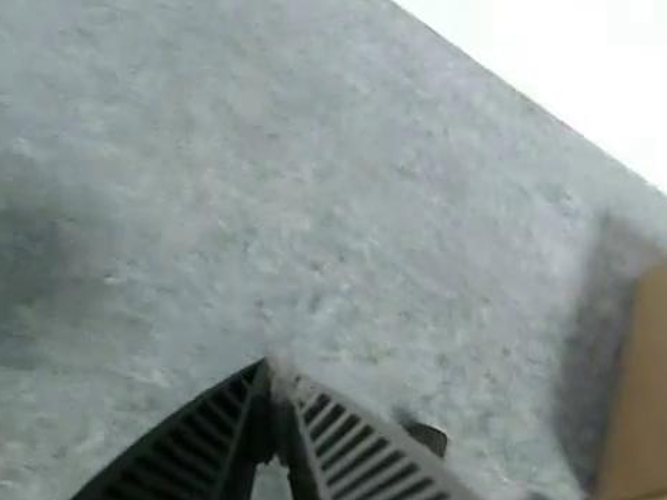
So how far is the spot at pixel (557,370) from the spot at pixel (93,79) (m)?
Roughly 0.263 meters in a straight line.
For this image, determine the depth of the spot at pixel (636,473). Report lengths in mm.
It's roughly 268 millimeters from the lens.
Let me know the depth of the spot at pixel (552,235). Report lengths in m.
The depth is 0.363 meters.
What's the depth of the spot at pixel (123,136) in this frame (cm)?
Maybe 29.4 centimeters.
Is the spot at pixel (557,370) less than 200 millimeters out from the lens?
No.
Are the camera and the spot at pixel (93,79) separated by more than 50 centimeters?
No.
